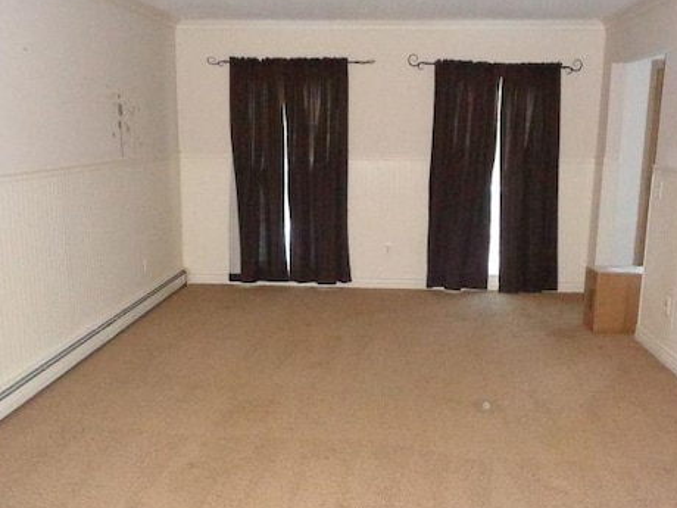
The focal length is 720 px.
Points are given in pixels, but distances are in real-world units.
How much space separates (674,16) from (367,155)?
251 centimetres

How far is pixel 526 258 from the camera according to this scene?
5.91 m

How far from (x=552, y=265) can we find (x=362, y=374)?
256 cm

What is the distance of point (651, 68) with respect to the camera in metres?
5.56

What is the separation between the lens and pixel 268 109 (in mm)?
5847

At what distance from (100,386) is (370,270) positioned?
2848mm

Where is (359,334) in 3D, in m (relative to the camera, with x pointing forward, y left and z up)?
(4.77, -0.14, -0.54)

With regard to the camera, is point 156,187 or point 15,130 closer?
point 15,130

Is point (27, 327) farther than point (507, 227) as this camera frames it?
No

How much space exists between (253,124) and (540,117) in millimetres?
2278

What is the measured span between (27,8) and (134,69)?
148 centimetres

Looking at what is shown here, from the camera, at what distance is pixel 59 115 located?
3946mm

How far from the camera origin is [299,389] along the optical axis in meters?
3.79

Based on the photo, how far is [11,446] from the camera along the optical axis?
10.1 ft

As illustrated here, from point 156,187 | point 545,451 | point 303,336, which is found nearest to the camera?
point 545,451

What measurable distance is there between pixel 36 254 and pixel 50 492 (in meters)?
1.40

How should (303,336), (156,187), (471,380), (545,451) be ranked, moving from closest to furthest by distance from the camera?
(545,451) → (471,380) → (303,336) → (156,187)

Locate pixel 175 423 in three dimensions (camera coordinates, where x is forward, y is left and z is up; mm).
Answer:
(3347, 756, -787)

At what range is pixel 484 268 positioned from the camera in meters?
5.94

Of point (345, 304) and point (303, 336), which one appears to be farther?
point (345, 304)

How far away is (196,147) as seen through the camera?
6.09 metres

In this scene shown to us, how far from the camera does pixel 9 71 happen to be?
3422 mm

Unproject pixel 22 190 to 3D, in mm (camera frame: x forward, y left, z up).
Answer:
(3537, 1534, 306)
